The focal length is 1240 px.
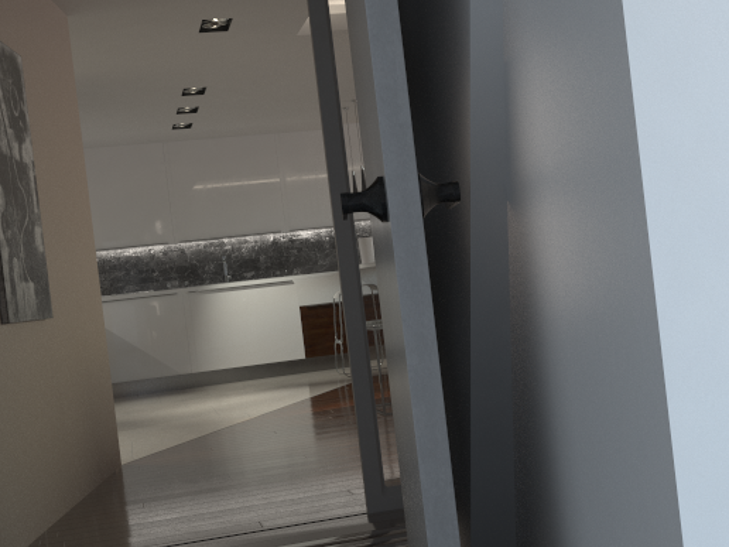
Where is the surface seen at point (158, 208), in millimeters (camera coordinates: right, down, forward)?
(-2071, -658, 12880)

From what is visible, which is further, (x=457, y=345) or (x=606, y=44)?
(x=457, y=345)

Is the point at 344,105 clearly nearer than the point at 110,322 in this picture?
Yes

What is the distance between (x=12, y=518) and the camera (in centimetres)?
472

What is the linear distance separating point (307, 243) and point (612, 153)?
491 inches

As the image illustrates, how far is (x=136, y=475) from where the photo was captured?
653 centimetres

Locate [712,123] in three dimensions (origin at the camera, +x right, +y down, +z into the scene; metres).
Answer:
(0.27, -0.12, 0.95)

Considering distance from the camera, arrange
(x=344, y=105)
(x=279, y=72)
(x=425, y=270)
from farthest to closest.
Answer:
(x=279, y=72), (x=344, y=105), (x=425, y=270)

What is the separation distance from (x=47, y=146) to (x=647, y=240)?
5.48 metres

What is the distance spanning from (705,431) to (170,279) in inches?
491

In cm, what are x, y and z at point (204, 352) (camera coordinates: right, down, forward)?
(-159, 79, 1257)

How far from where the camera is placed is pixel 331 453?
6.45 m

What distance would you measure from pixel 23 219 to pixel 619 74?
464 cm

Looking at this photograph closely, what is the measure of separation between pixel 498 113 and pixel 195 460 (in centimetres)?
543

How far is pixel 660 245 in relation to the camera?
3.11ft

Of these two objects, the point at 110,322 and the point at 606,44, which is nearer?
the point at 606,44

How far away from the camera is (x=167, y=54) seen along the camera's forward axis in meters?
8.40

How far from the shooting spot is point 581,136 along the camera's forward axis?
117cm

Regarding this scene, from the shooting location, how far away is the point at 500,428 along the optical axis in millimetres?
2021

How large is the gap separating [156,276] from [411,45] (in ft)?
36.8

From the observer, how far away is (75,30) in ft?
24.4

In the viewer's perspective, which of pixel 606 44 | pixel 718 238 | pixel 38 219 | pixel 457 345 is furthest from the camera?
pixel 38 219

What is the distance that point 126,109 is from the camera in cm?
1054
